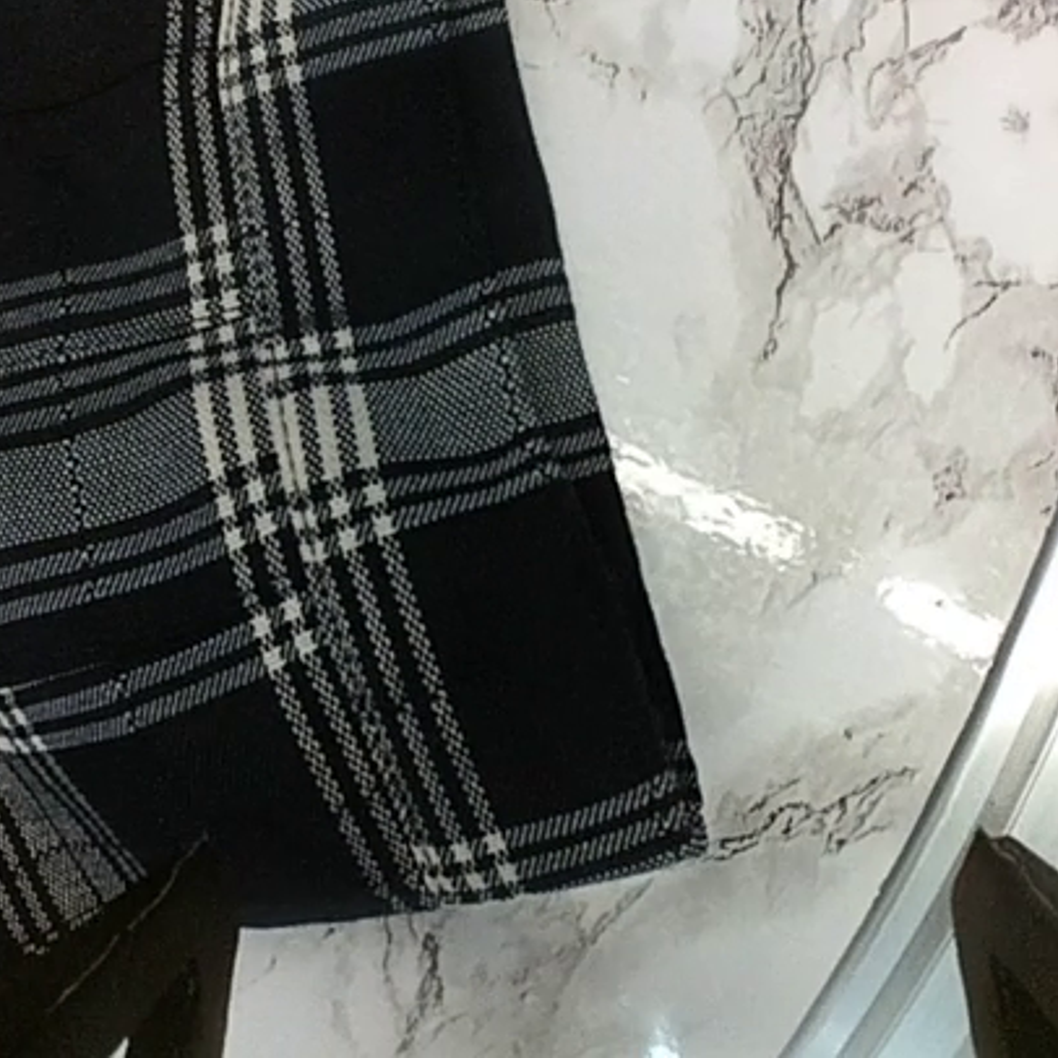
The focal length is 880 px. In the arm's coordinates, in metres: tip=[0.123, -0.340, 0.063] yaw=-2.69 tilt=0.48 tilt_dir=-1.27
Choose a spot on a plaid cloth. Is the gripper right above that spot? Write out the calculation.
Plaid cloth: pixel (181, 509)
Going straight down, the gripper lands at: (583, 833)
Error right in the image ≈ -0.057 m
Error up in the image ≈ 0.047 m
Image right, in the arm's axes = (cos(yaw), sin(yaw)) = (cos(-2.69), sin(-2.69)) = (-0.900, -0.436)
Image up, in the arm's axes = (-sin(yaw), cos(yaw)) = (0.436, -0.900)
Move = error right · image right + error up · image up = -0.057 · (-0.900, -0.436) + 0.047 · (0.436, -0.900) = (0.072, -0.017) m
Target = tip + move = (0.123, -0.340) + (0.072, -0.017) = (0.195, -0.357) m
Length of the move = √(0.072² + (-0.017)²) = 0.074 m
Lined up (within 0.02 m)? 0.074 ≥ 0.02, so no
